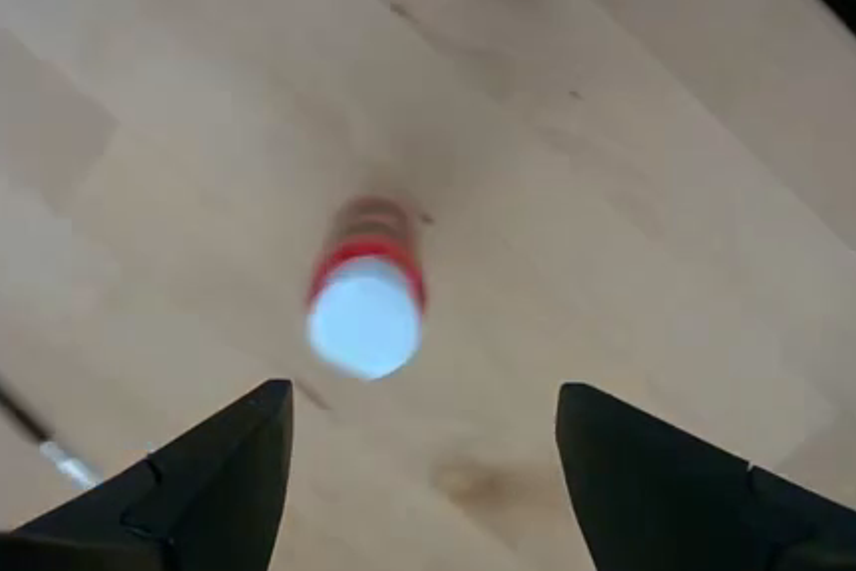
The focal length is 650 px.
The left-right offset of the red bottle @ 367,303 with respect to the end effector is 1.0 cm to the left.
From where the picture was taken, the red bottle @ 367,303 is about 15.5 cm away.
